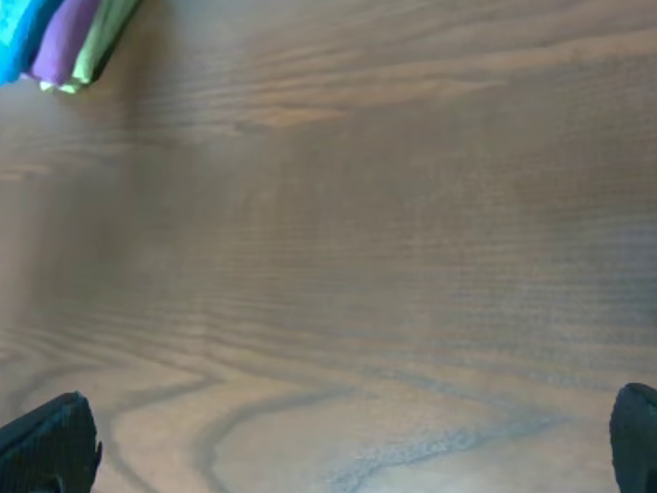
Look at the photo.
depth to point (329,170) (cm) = 34.3
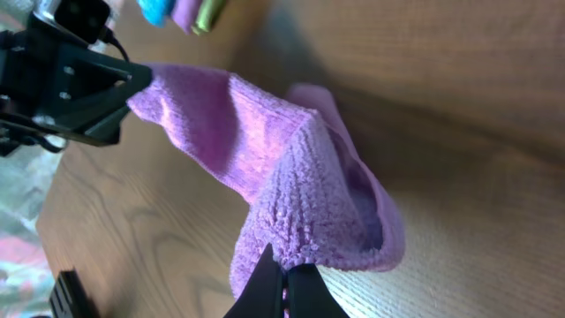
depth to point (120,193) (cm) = 50.0
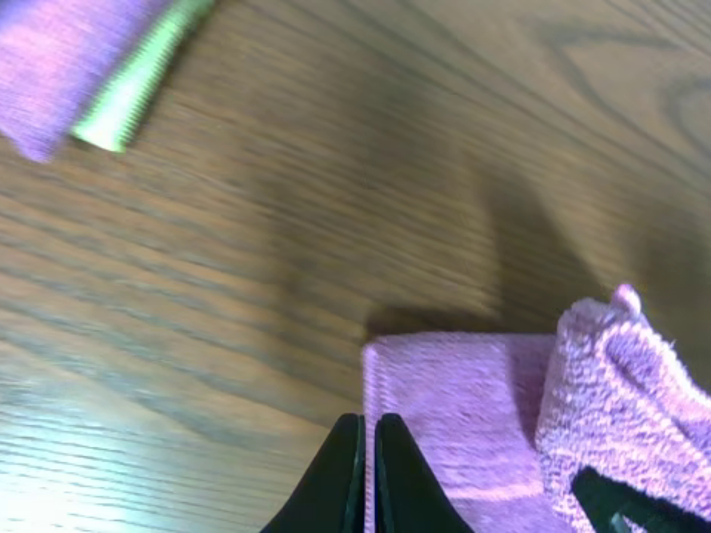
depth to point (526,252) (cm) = 25.4
